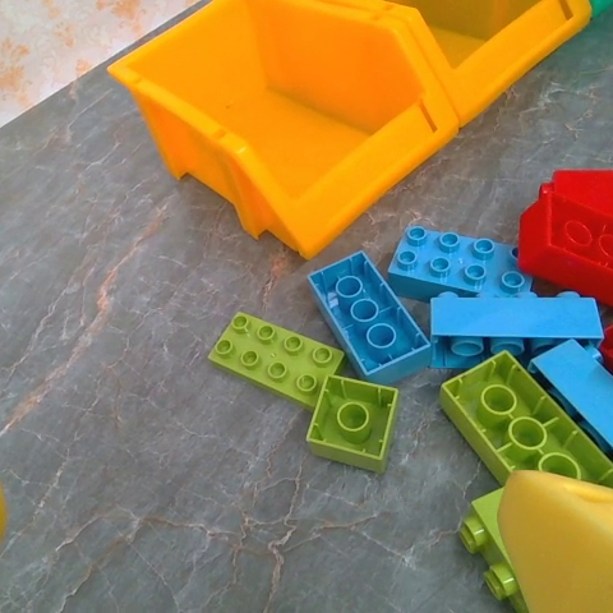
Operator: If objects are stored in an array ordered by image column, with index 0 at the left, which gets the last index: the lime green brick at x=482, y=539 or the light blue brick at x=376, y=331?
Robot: The lime green brick.
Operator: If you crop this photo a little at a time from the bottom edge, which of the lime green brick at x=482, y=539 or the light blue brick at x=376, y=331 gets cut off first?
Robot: The lime green brick.
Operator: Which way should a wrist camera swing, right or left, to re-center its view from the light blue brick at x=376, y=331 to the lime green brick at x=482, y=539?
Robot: Right.
